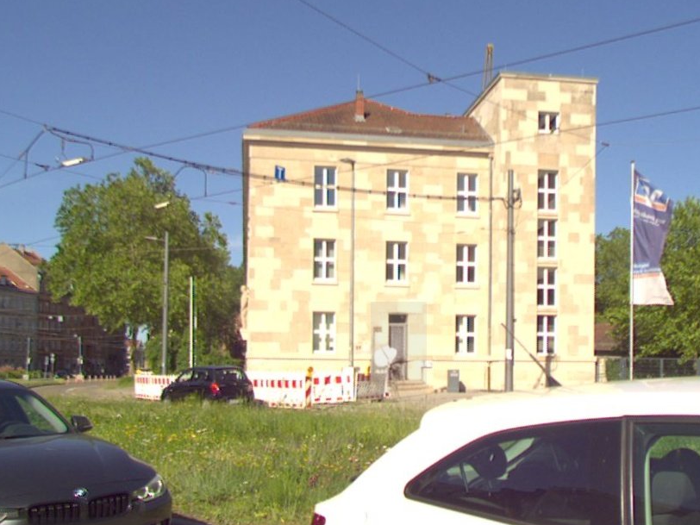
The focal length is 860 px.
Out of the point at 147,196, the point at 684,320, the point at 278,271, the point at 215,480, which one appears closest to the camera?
the point at 215,480

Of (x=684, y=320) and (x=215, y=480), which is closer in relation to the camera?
(x=215, y=480)

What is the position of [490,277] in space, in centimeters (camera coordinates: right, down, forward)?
(715, 73, 4348)

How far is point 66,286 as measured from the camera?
69.4 metres

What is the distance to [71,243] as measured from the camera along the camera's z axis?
66.2 metres

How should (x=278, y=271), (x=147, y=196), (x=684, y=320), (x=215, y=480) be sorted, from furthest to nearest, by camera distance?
(x=147, y=196) → (x=684, y=320) → (x=278, y=271) → (x=215, y=480)

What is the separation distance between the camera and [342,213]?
42993 millimetres

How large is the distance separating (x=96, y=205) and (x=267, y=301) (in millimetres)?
33878

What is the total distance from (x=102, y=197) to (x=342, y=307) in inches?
1360

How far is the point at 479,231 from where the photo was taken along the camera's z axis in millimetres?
43780

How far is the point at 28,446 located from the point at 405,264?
37473mm

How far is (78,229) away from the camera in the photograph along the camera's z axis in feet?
216

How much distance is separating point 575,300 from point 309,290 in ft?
43.3

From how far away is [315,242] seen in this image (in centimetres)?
4280

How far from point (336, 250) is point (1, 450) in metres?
36.9

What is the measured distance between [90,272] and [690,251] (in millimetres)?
45824

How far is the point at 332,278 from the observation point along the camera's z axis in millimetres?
42873

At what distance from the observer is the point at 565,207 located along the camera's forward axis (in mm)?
42845

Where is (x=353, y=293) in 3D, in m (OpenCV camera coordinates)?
(0.16, 1.52, 42.56)

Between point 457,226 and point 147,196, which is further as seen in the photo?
point 147,196

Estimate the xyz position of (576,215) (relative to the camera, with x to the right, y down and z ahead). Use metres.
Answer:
(11.28, -2.29, 42.83)

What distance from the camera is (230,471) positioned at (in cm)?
902

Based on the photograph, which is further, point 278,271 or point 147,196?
point 147,196
